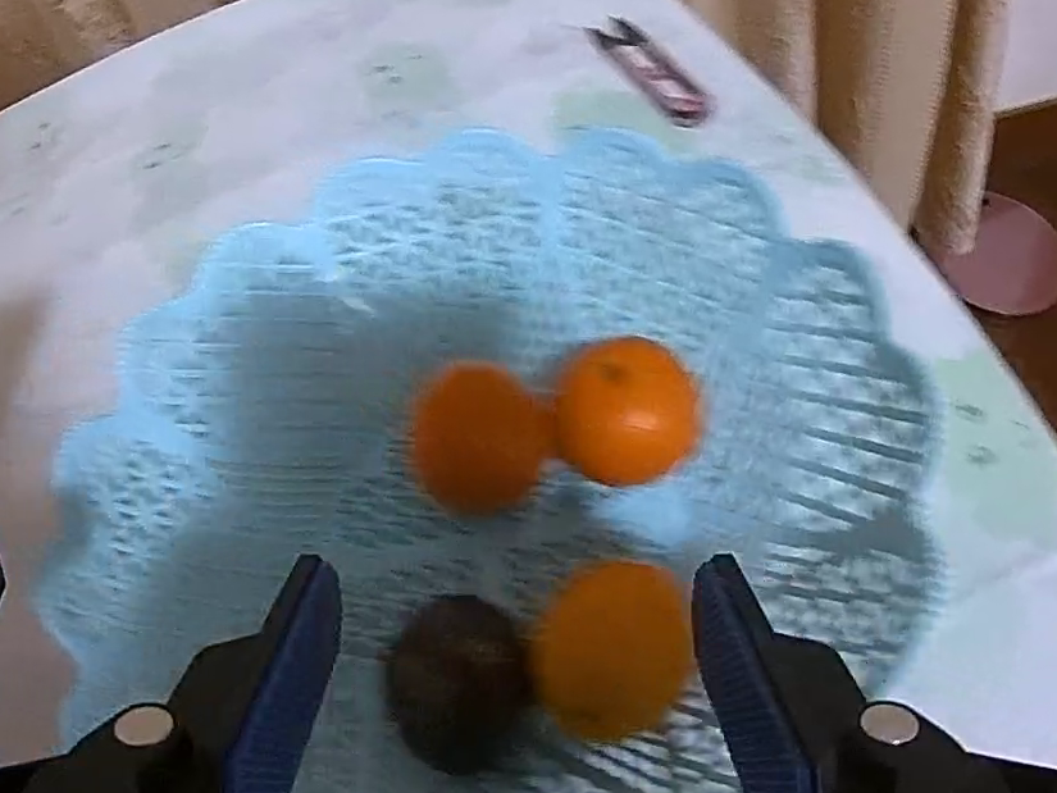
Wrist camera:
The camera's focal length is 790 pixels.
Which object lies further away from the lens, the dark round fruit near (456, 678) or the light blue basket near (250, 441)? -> The light blue basket.
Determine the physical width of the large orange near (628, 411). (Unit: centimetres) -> ~3.5 cm.
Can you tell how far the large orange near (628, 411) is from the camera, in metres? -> ~0.187 m.
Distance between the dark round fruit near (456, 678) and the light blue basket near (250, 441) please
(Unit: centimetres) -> ~10.3 cm.
